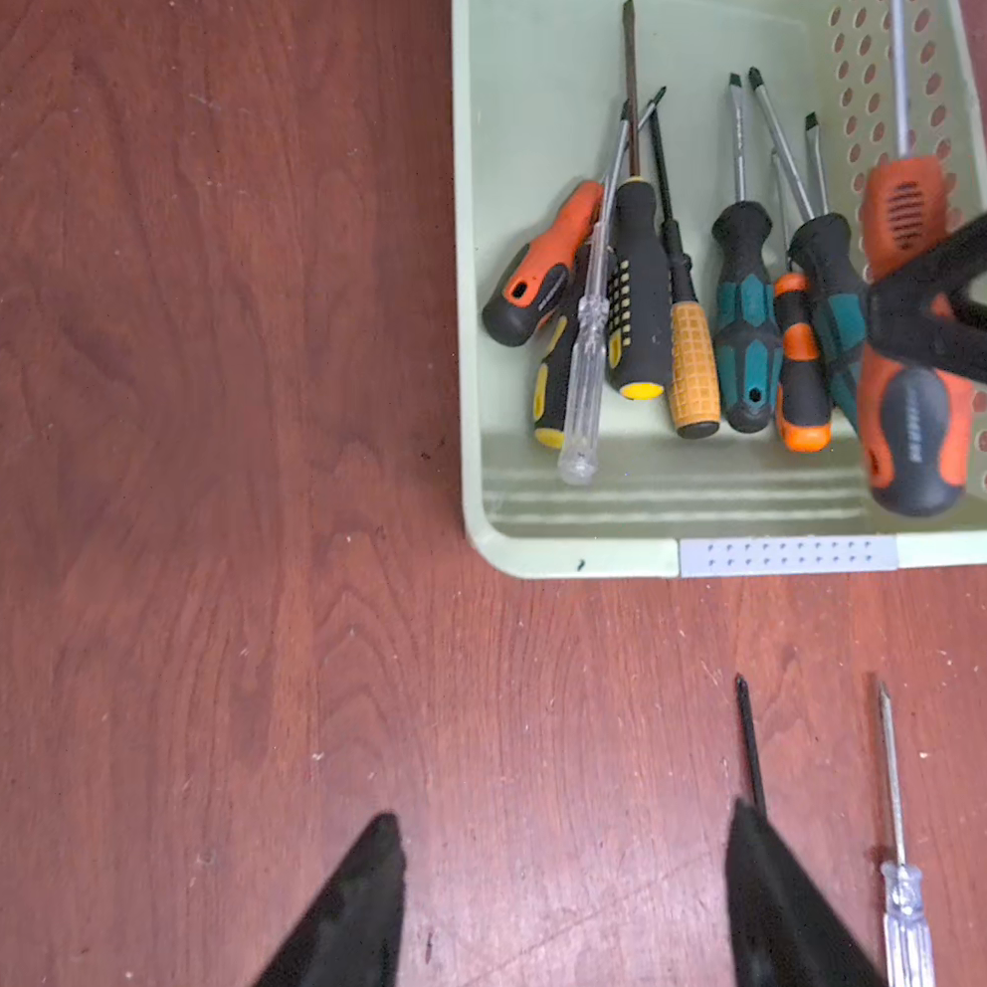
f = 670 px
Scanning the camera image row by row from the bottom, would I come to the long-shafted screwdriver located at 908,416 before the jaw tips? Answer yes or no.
No.

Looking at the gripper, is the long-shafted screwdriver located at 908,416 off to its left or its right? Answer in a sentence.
Relative to my fingers, the long-shafted screwdriver located at 908,416 is on my right.

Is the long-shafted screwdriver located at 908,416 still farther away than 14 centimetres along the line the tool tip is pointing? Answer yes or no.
No

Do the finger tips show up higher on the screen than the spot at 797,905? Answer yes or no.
Yes.

